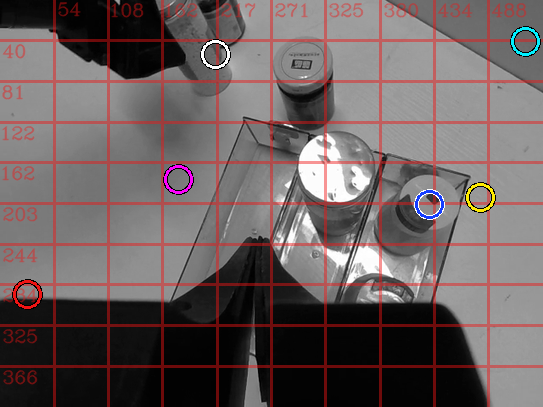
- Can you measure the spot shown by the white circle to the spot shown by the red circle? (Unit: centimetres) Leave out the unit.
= 40.4
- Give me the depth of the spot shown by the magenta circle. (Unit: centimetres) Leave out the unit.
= 44.2
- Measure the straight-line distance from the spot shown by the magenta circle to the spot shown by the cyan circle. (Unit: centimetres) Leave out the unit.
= 42.9
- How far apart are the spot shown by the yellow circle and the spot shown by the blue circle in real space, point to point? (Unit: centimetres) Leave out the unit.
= 14.2
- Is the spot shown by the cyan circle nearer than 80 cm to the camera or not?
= Yes
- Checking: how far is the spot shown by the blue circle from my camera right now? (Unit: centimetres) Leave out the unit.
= 26.7
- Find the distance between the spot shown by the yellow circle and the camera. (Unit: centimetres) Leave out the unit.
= 36.4
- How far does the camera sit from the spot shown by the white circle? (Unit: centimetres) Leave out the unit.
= 40.9
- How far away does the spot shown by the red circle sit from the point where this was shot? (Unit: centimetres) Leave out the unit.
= 44.5
